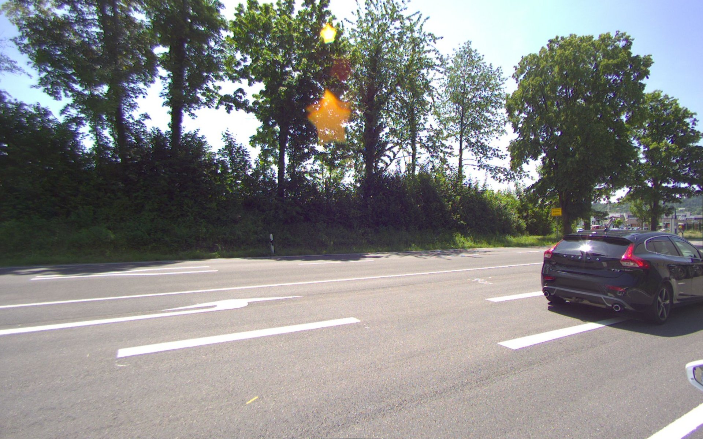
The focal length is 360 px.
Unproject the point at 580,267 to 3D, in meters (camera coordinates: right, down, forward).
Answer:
(3.21, 0.62, 5.13)

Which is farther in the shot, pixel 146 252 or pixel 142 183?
pixel 142 183

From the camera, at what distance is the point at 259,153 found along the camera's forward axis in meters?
22.5

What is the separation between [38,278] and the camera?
7910 mm

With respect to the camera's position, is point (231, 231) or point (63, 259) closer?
point (63, 259)

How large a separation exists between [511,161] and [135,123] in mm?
31551

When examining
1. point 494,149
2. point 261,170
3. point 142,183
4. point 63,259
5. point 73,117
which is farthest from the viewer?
point 494,149

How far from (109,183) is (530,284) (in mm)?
18053

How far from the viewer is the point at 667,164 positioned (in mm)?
47709

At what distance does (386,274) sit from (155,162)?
47.0 feet

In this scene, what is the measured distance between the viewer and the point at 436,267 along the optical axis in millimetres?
10973

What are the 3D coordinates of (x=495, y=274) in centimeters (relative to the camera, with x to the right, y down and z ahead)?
(382, 137, 975)

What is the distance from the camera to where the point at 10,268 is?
9.91 meters

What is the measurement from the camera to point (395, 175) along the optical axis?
2647 cm

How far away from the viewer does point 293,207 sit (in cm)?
2049

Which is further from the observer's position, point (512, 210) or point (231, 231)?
point (512, 210)

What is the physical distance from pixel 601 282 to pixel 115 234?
662 inches

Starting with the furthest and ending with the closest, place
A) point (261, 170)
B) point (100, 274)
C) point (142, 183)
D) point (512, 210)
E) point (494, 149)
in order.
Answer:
1. point (512, 210)
2. point (494, 149)
3. point (261, 170)
4. point (142, 183)
5. point (100, 274)

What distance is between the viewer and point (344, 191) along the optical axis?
25173 mm

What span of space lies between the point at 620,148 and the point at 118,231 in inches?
1405

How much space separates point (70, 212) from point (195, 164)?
18.0 ft

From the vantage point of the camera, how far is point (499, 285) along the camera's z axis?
822cm

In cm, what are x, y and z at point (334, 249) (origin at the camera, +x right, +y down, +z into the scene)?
(-100, 130, 1771)
